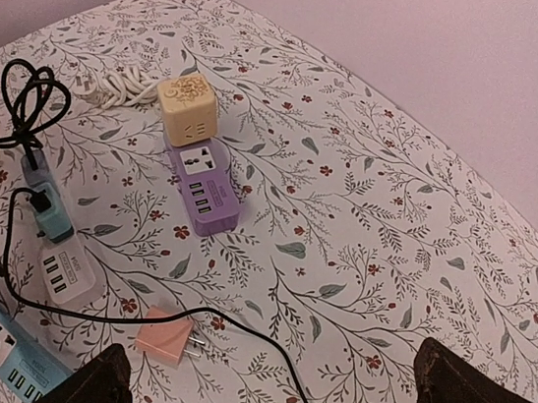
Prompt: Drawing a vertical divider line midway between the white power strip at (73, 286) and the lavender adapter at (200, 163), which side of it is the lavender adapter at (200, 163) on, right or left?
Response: right

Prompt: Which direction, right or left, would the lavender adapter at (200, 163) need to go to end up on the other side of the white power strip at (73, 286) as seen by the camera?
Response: left

